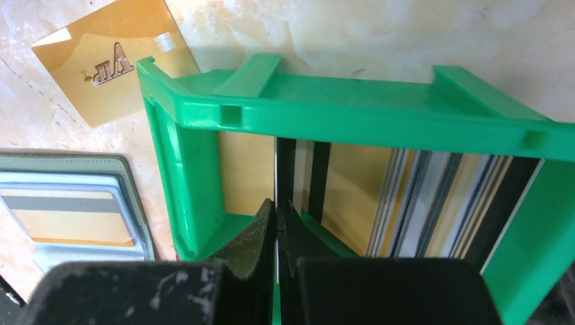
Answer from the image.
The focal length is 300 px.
<question>From the camera's point of view, which is nearer: the loose gold card at (114,60) or the grey-green card holder at (61,209)?
A: the loose gold card B: the grey-green card holder</question>
<answer>A</answer>
<question>depth of the green bin at (339,115)
A: 12.9 centimeters B: 5.7 centimeters C: 3.8 centimeters D: 8.6 centimeters</question>
<answer>D</answer>
<question>Is point (477,125) less than 5 centimeters from the camera?
A: No B: Yes</question>
<answer>A</answer>
<question>Work out how far point (459,264) is from the camera's viewpoint.
A: 5.1 centimeters B: 3.5 centimeters</question>
<answer>B</answer>
<question>Quick one: depth of point (391,128)?
A: 8.6 centimeters B: 2.6 centimeters C: 5.7 centimeters D: 3.9 centimeters</question>
<answer>A</answer>
